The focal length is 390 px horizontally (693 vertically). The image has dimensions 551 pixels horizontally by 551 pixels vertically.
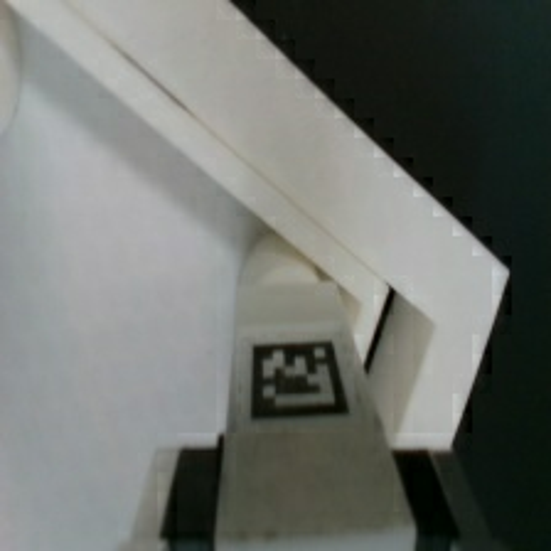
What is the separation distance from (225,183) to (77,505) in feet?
0.346

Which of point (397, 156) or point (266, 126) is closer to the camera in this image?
point (266, 126)

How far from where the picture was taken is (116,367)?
0.508 feet

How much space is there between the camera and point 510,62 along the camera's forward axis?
153 millimetres

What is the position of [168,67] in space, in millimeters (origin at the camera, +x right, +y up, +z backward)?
(-33, 34, -114)

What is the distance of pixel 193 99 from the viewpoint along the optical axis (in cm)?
11.6

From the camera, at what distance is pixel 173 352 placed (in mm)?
157

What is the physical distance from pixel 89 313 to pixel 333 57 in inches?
4.25

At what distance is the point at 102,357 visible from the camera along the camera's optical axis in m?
0.154

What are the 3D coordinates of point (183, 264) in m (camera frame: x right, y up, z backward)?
(-0.038, 0.001, -0.151)

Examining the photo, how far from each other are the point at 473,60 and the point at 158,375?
14.2 centimetres

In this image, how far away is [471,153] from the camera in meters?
0.157

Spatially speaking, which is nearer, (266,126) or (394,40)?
(266,126)

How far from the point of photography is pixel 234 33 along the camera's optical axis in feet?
0.374

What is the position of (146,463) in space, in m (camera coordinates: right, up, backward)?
(-0.056, -0.045, -0.163)

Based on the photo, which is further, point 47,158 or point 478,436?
point 478,436

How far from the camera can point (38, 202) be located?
142 mm

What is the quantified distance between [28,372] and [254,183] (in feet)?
0.334

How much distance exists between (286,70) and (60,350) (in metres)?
0.107

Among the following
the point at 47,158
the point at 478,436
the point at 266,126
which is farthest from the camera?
the point at 478,436

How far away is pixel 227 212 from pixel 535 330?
5.45 inches

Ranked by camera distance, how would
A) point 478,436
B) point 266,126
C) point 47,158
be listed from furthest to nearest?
1. point 478,436
2. point 47,158
3. point 266,126

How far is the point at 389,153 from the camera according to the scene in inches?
6.07
